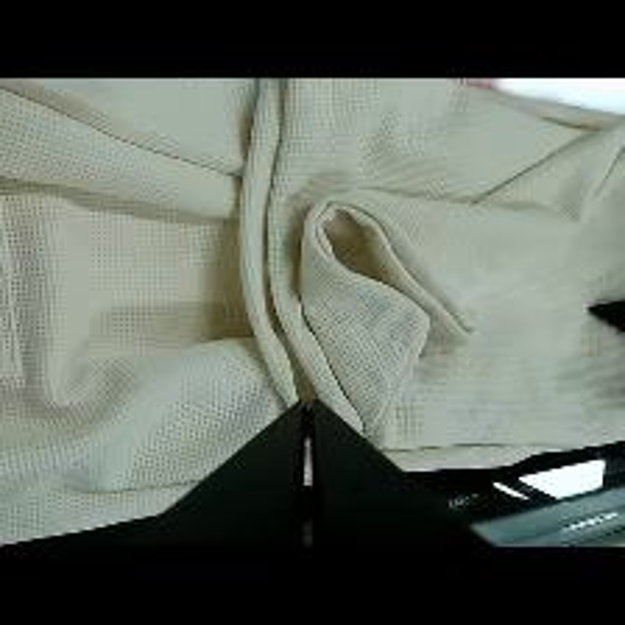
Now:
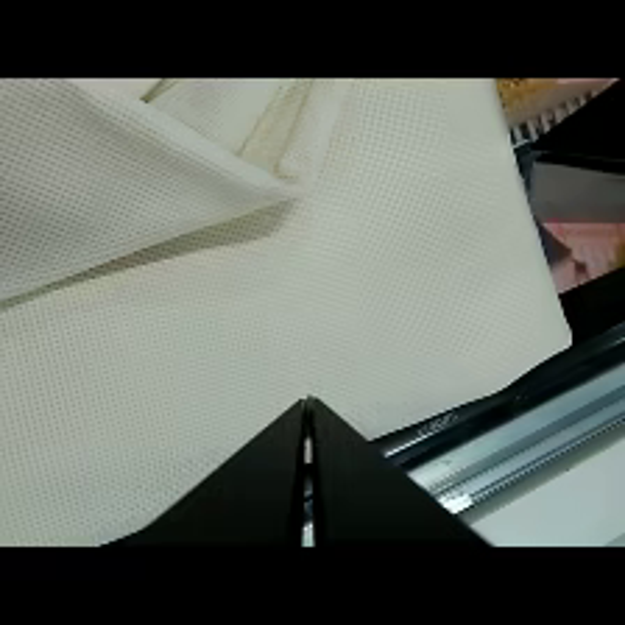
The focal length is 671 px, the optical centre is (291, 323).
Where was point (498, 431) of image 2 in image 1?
[503, 525]
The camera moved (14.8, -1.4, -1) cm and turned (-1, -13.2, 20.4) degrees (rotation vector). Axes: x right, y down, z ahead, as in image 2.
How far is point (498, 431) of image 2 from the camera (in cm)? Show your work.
Match in image 1: (503, 525)
Lens distortion: small
Corrected for the turn = (503, 525) rotated by (1, 13.2, -20.4) degrees = (751, 410)
Disparity in x = 751 - 498 = 253 px
Pixels from centre = 751 - 291 = 460 px
Depth = (focal length * move right - pixels from centre * move ahead) / disparity = (671 * 14.8 - 460 * (-1)) / 253 = (9930.8 - (-460)) / 253 = 10390.8 / 253 = 41.1 cm
